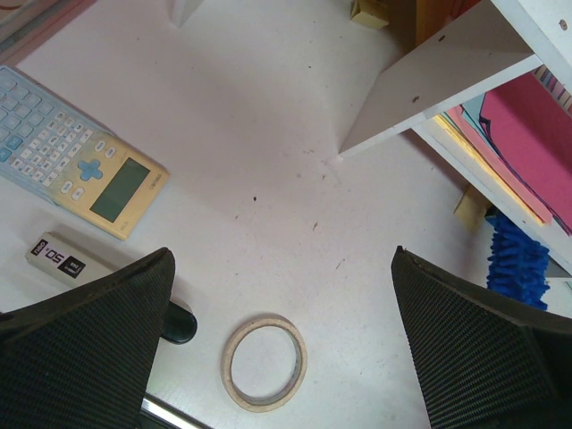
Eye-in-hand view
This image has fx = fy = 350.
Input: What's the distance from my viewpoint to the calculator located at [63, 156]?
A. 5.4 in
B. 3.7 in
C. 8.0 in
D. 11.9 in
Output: D
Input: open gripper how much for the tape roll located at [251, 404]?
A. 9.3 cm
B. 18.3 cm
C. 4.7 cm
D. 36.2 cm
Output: A
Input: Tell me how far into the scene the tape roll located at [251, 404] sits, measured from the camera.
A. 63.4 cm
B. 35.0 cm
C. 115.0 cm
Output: B
